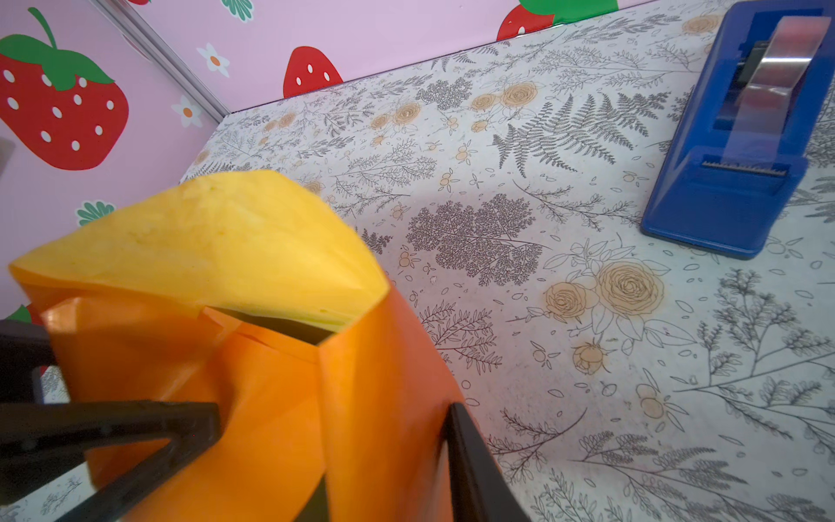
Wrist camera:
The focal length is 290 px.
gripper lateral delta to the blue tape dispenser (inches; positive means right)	7
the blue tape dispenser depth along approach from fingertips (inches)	4
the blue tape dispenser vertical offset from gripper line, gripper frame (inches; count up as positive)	2
